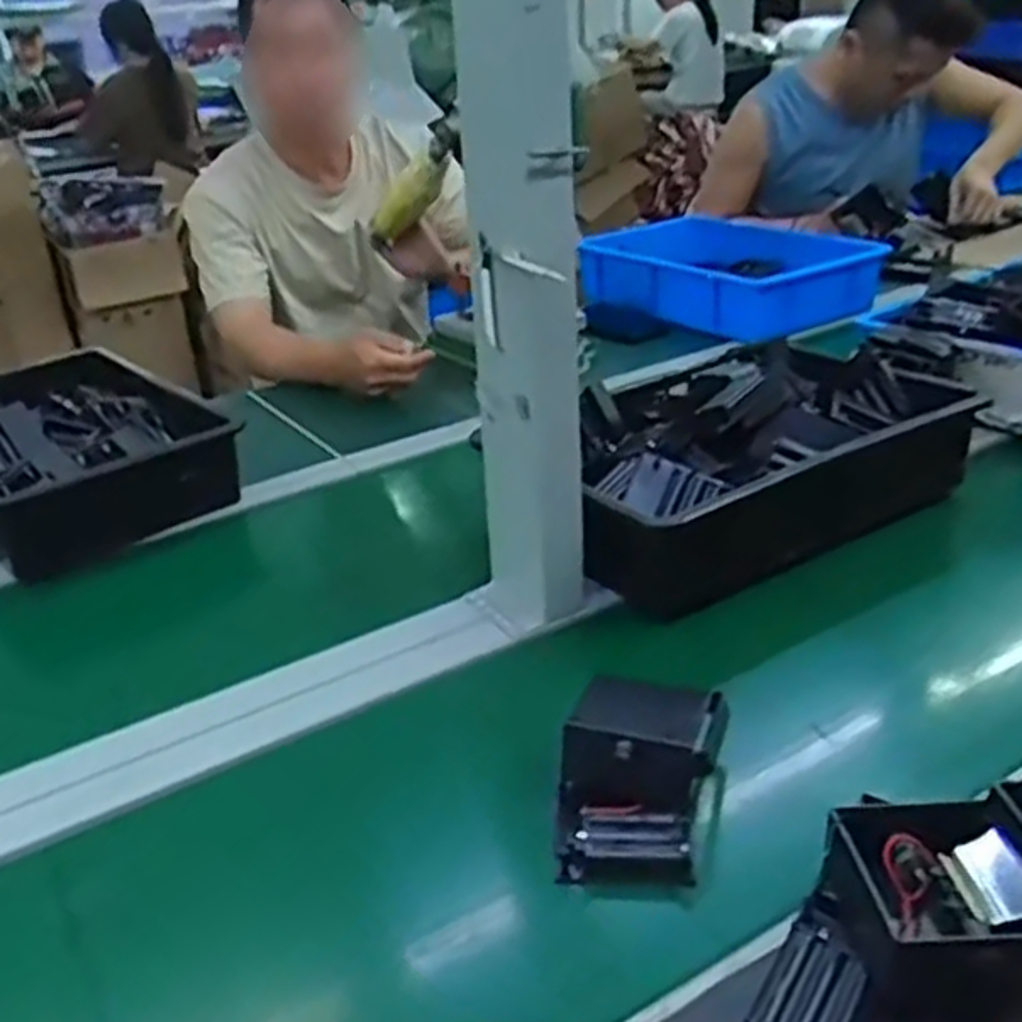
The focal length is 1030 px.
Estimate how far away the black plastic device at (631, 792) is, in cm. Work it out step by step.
Opposite edges: (641, 680), (641, 882)
Physical span ≈ 12.8 cm
Span in pixels = 882 - 680 = 202 px
Depth = focal length × physical span / span in pixels = 1030 × 12.8 / 202 = 65.3 cm
